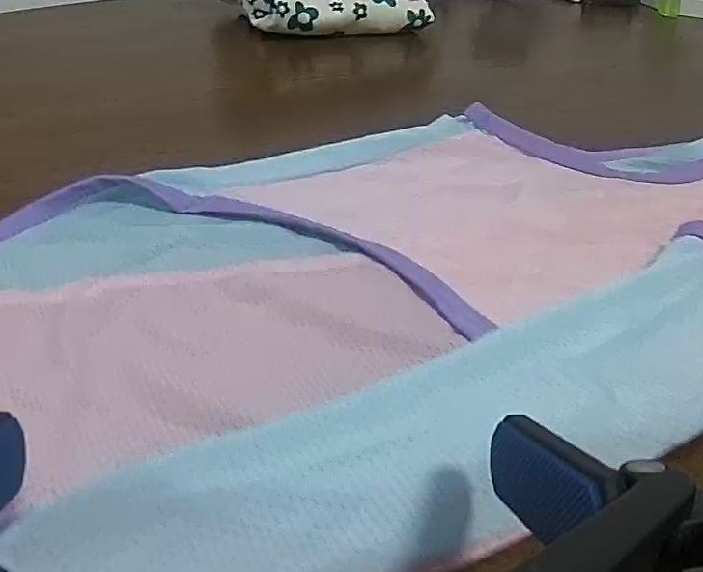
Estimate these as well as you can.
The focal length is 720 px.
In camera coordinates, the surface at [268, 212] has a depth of 0.297m.
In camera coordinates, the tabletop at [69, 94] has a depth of 0.423m.
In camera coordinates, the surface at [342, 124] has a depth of 0.408m.
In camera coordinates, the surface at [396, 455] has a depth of 0.185m.
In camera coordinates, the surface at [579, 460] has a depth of 0.113m.
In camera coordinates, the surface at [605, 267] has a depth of 0.291m.
